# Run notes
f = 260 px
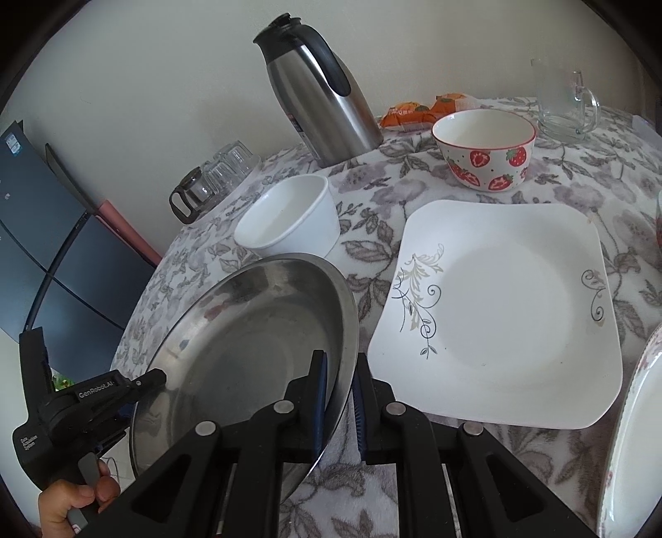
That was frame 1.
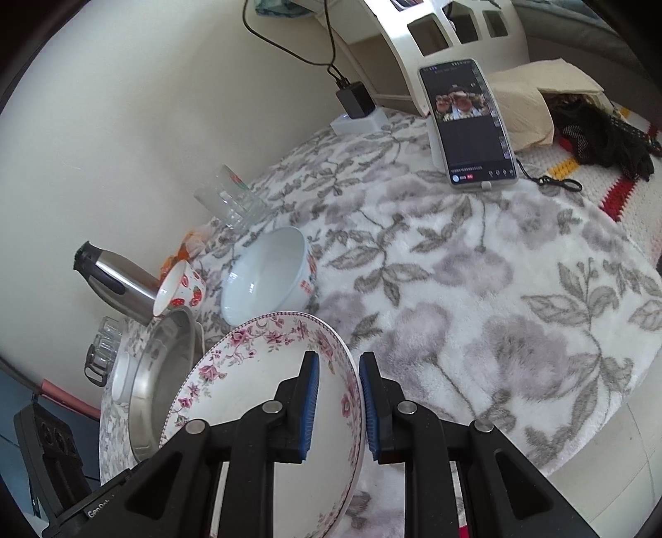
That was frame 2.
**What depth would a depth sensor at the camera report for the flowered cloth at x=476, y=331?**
160mm.

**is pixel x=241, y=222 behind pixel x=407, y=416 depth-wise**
Yes.

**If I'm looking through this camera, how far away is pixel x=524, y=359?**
131mm.

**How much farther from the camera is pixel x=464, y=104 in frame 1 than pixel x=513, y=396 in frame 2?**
153mm.

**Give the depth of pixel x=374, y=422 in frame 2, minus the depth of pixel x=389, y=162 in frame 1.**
-232mm.

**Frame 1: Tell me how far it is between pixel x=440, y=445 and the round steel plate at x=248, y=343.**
174mm.

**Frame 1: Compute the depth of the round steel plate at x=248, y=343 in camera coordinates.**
201mm.

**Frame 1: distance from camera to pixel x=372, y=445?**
65mm.

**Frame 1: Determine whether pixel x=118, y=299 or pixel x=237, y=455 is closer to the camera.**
Pixel x=237, y=455.

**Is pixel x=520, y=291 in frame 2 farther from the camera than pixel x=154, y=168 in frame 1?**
No.

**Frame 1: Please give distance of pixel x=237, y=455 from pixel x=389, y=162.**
346mm.

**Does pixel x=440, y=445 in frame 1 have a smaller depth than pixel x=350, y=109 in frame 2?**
Yes.

